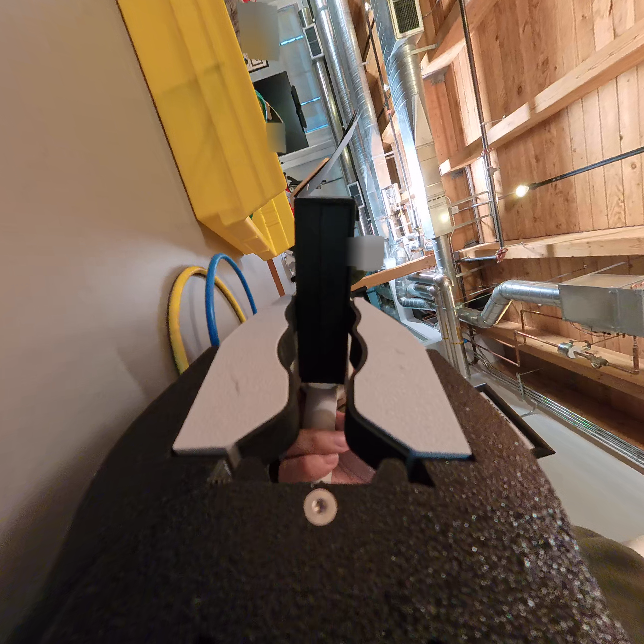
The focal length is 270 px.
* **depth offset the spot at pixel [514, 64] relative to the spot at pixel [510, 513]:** 2.6 m
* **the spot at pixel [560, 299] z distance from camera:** 2.1 m
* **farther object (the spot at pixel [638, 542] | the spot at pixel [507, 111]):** the spot at pixel [507, 111]
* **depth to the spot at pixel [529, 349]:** 3.1 m
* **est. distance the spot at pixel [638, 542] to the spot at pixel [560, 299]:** 1.8 m
